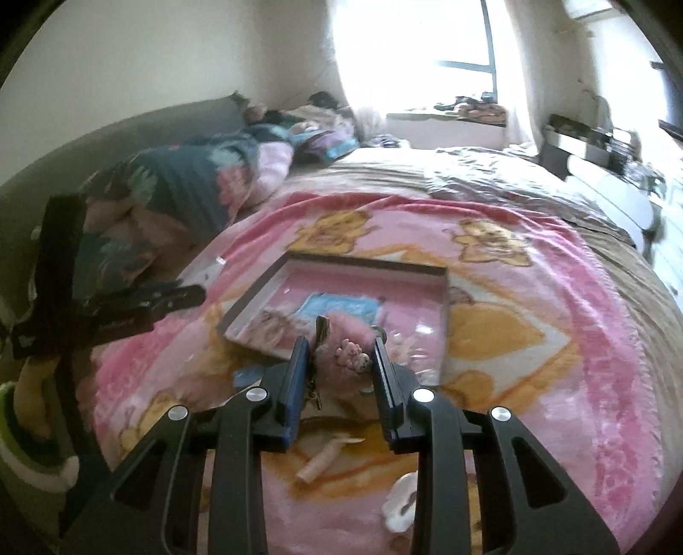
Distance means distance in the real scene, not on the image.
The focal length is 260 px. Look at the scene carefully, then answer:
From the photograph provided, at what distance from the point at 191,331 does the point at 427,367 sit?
0.380 metres

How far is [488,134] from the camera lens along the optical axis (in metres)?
2.096

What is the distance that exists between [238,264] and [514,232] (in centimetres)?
67.2

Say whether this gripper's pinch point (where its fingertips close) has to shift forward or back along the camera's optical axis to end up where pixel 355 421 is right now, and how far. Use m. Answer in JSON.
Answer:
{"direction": "forward", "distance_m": 0.118}

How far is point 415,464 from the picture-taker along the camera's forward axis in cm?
20.5

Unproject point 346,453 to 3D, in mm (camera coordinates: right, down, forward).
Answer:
(8, 175, 224)

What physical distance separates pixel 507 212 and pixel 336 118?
199.4 centimetres

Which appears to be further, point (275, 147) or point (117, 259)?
point (275, 147)

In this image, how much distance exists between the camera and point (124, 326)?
0.124 metres

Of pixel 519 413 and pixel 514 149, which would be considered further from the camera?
pixel 514 149

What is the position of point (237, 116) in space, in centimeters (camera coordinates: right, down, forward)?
(-80.8, -130.6, 168.1)

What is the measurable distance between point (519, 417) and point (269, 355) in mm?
310

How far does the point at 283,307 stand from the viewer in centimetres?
42.4

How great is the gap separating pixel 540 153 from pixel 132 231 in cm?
303.4

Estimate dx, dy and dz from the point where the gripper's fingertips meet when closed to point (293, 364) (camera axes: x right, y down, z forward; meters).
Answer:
(-0.019, -0.004, -0.031)

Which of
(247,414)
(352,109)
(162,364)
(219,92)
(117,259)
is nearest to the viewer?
(247,414)

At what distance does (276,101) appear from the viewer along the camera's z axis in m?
2.300

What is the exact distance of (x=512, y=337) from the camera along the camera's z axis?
0.309 metres

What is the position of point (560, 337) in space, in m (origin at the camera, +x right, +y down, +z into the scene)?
(0.335, 0.087, 0.284)

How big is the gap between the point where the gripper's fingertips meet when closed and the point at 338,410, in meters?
0.178

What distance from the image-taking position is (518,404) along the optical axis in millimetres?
229

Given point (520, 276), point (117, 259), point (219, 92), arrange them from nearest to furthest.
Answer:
point (520, 276) < point (117, 259) < point (219, 92)

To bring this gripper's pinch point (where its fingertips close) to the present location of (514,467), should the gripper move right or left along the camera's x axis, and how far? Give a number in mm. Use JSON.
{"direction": "right", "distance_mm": 44}

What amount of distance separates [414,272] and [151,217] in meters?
0.650

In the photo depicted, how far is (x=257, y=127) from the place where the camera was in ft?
3.376

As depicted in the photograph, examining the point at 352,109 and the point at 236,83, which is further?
the point at 352,109

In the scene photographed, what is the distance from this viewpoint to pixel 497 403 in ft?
0.787
